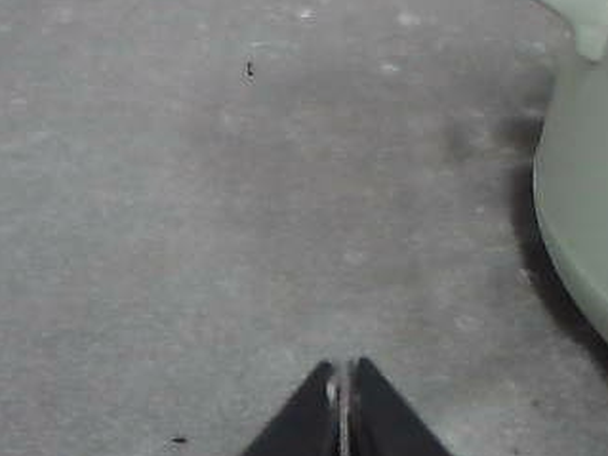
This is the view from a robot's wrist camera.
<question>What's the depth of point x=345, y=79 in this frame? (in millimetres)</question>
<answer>Roughly 468 mm</answer>
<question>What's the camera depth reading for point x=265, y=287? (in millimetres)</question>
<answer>Roughly 324 mm</answer>
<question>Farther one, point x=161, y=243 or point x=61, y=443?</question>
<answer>Point x=161, y=243</answer>
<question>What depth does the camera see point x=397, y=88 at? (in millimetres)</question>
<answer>Roughly 461 mm</answer>
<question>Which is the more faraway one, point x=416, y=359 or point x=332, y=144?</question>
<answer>Point x=332, y=144</answer>
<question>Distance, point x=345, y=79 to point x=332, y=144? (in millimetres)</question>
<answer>Roughly 72 mm</answer>
